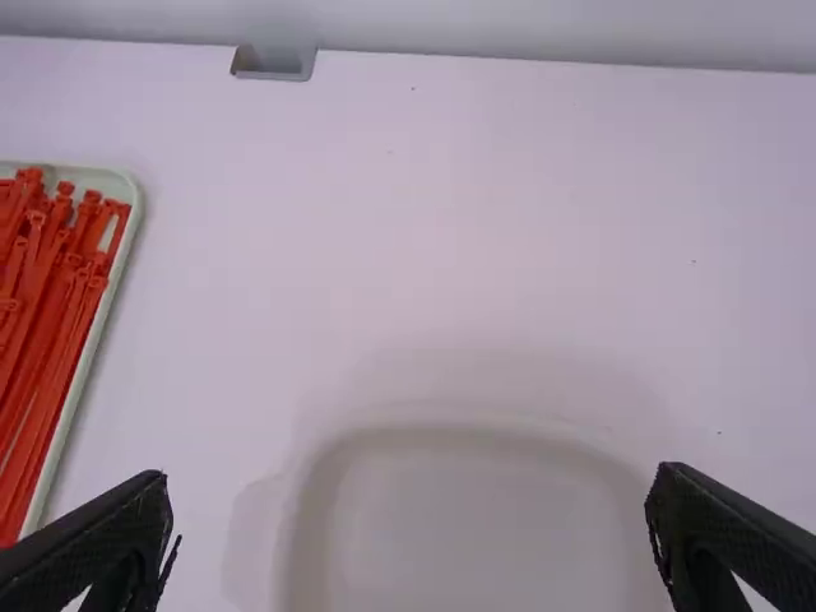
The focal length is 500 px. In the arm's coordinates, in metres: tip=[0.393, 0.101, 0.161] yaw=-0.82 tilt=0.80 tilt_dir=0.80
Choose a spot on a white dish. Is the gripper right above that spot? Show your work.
White dish: pixel (472, 511)
Spot straight below the gripper: (433, 492)
Gap right in the image ≈ 0.021 m
Gap up in the image ≈ -0.010 m
Image right, in the arm's axes = (cos(yaw), sin(yaw)) = (cos(-0.82), sin(-0.82)) = (0.682, -0.731)
Image up, in the arm's axes = (-sin(yaw), cos(yaw)) = (0.731, 0.682)
Move = gap right * image right + gap up * image up = 0.021 * (0.682, -0.731) + (-0.010) * (0.731, 0.682) = (0.007, -0.022) m
New position = tip + move = (0.393, 0.101) + (0.007, -0.022) = (0.400, 0.079) m
Distance to move = sqrt(0.007^2 + (-0.022)^2) = 0.023 m
Lined up (within 0.02 m)? 0.023 >= 0.02, so no
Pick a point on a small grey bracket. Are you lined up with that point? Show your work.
Small grey bracket: pixel (274, 61)
Spot straight below the gripper: (433, 492)
Gap right in the image ≈ -0.121 m
Gap up in the image ≈ 0.323 m
Image right, in the arm's axes = (cos(yaw), sin(yaw)) = (cos(-0.82), sin(-0.82)) = (0.682, -0.731)
Image up, in the arm's axes = (-sin(yaw), cos(yaw)) = (0.731, 0.682)
Move = gap right * image right + gap up * image up = -0.121 * (0.682, -0.731) + 0.323 * (0.731, 0.682) = (0.154, 0.309) m
New position = tip + move = (0.393, 0.101) + (0.154, 0.309) = (0.547, 0.410) m
Distance to move = sqrt(0.154^2 + 0.309^2) = 0.345 m
Lined up (within 0.02 m)? 0.345 >= 0.02, so no
